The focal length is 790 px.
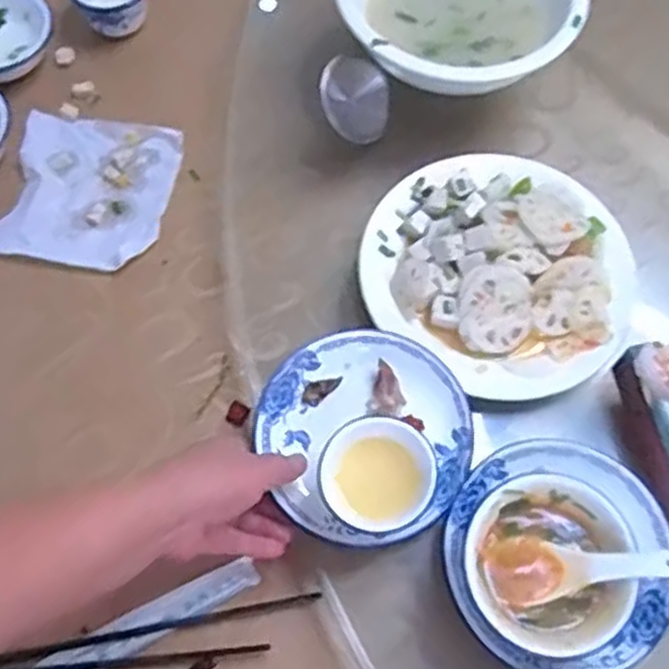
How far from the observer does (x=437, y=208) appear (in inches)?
25.03

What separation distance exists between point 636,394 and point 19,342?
492mm

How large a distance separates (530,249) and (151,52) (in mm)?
466

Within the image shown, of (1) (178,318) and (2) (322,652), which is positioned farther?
(1) (178,318)

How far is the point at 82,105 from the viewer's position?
0.763 meters

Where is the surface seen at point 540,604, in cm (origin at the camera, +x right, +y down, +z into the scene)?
(13.5, 17.7, 51.2)

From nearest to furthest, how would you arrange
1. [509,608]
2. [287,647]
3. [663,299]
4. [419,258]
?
1. [509,608]
2. [287,647]
3. [419,258]
4. [663,299]

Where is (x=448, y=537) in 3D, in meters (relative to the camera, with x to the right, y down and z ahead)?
(0.079, 0.140, 0.541)

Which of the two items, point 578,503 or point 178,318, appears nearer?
point 578,503

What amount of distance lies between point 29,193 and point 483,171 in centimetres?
40.1

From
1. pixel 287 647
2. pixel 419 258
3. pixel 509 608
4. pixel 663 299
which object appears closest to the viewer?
pixel 509 608

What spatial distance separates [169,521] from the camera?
45.1cm

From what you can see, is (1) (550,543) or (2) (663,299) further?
(2) (663,299)

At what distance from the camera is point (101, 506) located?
0.413 m

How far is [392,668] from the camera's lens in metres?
0.568

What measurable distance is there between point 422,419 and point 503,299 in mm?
114

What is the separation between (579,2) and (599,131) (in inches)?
5.54

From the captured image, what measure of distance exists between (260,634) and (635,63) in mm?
663

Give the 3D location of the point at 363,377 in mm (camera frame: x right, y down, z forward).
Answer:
(22, 33, 591)

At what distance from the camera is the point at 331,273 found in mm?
686

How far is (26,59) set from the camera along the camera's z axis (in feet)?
2.504

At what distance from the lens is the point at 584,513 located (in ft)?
1.751

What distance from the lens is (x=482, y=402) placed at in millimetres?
591
